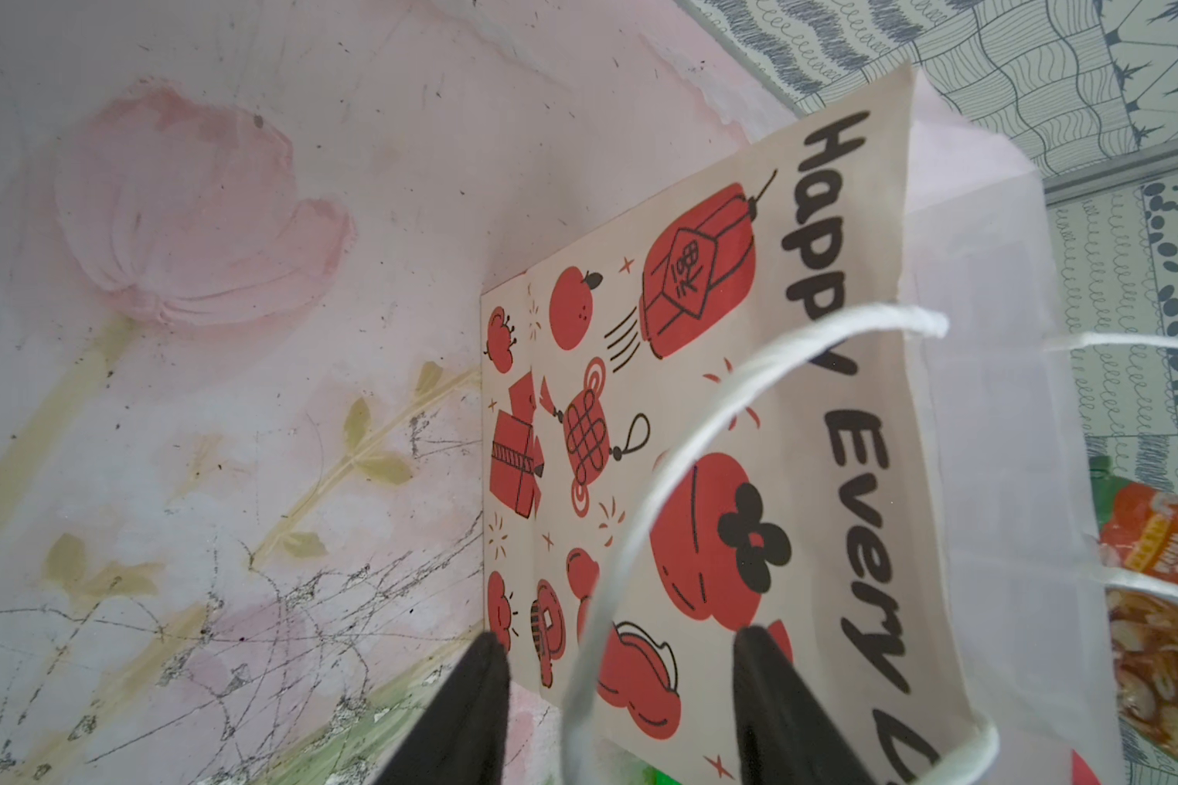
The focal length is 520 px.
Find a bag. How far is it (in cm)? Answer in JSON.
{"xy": [880, 508], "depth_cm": 12.2}
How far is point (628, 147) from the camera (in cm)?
43.7
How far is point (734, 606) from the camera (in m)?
0.162
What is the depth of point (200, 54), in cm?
25.2
